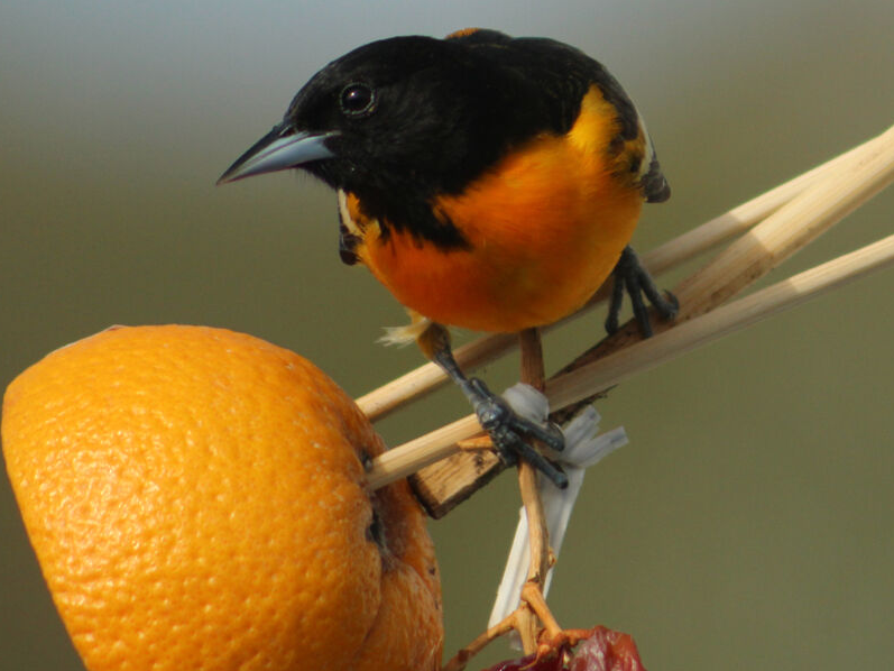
width across the bird located at (477, 190):
2.3 inches
the grape stem located at (533, 514) observed depth:
9.3 inches
the bamboo skewer located at (652, 263) depth value:
11.6 inches
